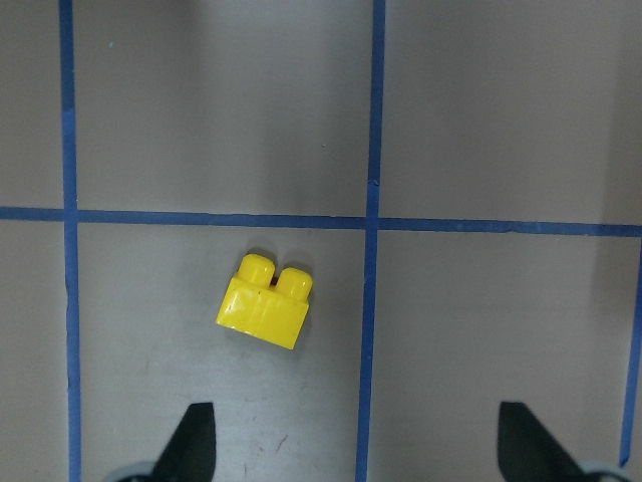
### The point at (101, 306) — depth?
approximately 37.6 centimeters

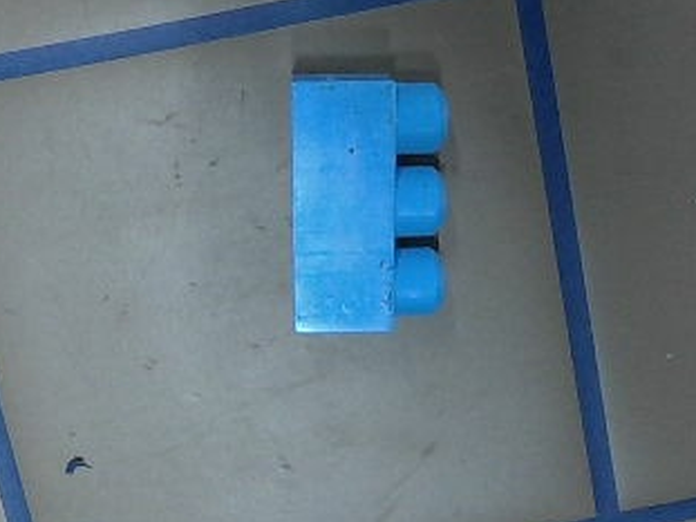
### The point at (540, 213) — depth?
approximately 40.8 centimeters

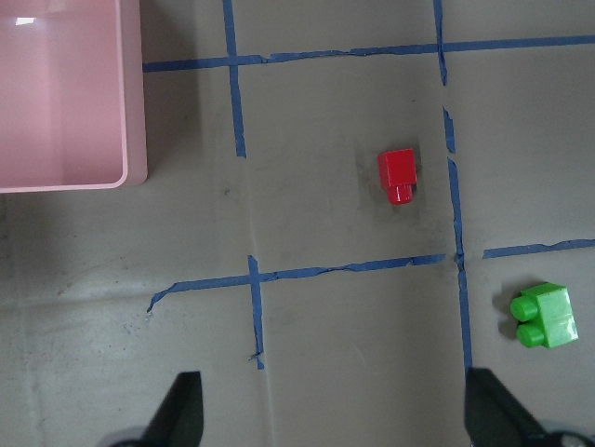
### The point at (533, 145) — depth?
approximately 50.2 centimeters

